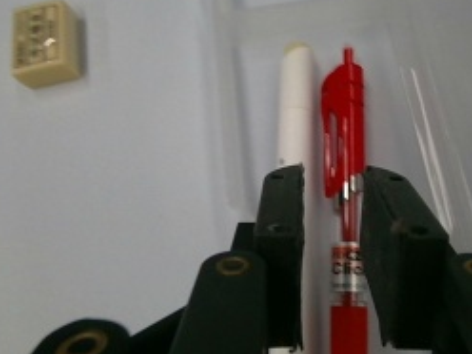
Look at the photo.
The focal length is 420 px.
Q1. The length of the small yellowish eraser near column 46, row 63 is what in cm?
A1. It's about 3.5 cm long.

